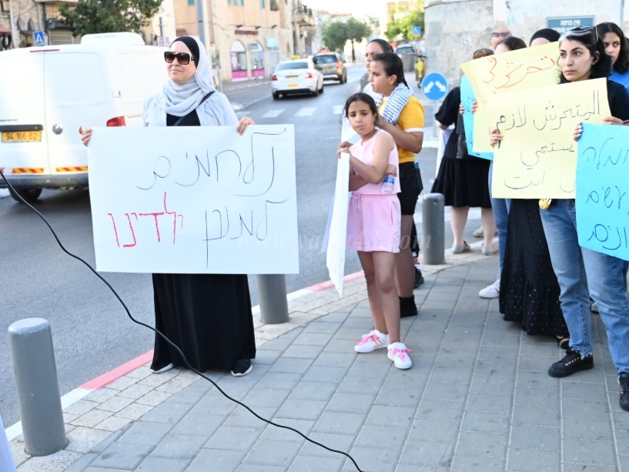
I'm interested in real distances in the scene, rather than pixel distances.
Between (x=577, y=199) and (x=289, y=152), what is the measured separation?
1635mm

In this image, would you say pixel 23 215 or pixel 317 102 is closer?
pixel 23 215

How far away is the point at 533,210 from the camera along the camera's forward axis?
5.16 metres

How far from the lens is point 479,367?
16.4 feet

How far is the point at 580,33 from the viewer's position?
4.53 meters

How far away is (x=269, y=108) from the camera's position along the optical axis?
30.4 m

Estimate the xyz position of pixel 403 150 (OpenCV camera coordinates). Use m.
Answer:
(0.63, -0.61, 5.77)

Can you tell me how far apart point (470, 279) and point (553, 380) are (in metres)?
2.37

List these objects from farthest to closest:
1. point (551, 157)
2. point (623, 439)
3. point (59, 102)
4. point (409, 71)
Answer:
point (409, 71) > point (59, 102) > point (551, 157) > point (623, 439)

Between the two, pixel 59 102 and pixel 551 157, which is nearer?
pixel 551 157

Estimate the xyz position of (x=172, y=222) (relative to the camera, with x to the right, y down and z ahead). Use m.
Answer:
(-0.85, -0.08, 4.89)

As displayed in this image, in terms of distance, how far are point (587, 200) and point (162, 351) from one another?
275 centimetres

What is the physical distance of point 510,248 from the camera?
5.61 m

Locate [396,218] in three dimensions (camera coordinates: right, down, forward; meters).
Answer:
(0.51, -0.11, 5.05)

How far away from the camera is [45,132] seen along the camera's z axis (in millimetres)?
11355

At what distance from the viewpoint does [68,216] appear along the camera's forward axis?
1161 centimetres

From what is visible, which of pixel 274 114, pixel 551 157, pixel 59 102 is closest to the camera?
pixel 551 157

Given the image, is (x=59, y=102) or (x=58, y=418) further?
(x=59, y=102)

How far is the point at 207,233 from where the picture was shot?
486 cm

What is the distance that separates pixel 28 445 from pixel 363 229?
2.29 meters

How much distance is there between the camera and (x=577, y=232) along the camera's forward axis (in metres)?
4.51

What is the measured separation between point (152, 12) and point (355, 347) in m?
32.6

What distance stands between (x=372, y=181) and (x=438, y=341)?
1.30m
